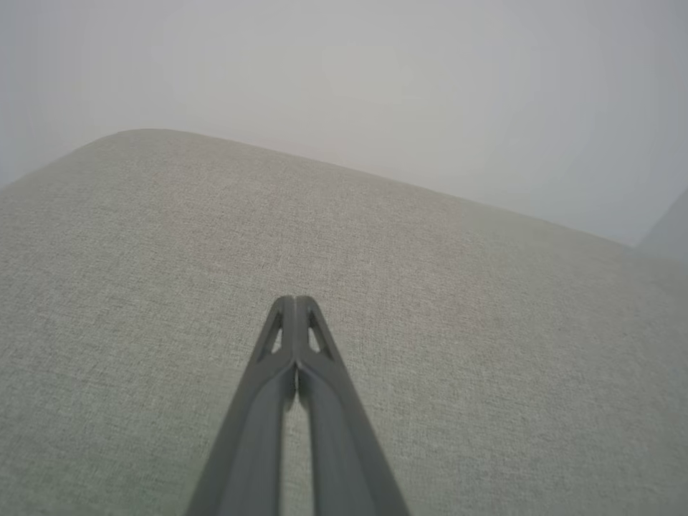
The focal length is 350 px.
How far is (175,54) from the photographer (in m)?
0.58

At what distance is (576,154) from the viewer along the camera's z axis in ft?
2.26

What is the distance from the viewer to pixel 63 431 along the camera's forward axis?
15.2 cm

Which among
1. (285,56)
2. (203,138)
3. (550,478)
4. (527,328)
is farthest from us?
(285,56)

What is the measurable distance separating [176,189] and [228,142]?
16.4cm

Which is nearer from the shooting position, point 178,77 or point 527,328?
point 527,328

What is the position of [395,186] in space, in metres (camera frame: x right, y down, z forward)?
(0.061, -0.087, 0.441)

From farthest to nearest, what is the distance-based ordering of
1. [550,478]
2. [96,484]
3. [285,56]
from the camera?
[285,56] → [550,478] → [96,484]

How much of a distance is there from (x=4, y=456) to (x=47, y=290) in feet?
0.33

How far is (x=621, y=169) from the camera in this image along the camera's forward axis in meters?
0.70

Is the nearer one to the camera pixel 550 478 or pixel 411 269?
pixel 550 478

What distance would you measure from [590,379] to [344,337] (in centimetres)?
17.7

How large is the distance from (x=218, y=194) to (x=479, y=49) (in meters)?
0.50

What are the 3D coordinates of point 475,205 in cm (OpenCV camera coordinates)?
(15.7, -6.4, 45.0)

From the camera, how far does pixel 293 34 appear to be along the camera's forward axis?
567 mm

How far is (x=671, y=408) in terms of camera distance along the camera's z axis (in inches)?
10.64

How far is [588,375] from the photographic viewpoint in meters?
0.27

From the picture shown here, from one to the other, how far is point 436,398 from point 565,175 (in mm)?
651

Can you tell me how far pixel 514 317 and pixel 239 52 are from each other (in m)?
0.58

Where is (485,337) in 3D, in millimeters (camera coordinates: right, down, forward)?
(101, 57, 271)

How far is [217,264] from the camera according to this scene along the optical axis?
0.839 feet

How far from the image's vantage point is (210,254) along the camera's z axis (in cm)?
26.2

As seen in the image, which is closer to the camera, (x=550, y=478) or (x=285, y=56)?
(x=550, y=478)
